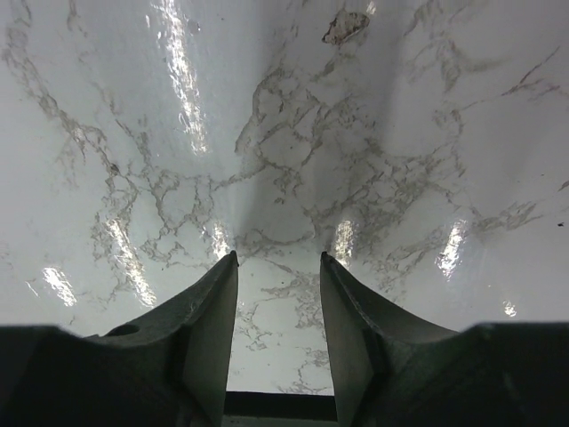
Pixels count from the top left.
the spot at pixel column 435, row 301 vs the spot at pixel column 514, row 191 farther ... spot at pixel column 435, row 301
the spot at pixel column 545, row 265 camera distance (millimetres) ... 150
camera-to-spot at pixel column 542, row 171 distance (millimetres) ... 122
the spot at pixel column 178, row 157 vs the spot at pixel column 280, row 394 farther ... spot at pixel column 280, row 394
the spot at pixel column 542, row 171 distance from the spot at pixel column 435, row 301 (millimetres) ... 77
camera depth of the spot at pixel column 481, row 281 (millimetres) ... 159
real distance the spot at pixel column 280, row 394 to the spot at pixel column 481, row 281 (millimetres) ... 160
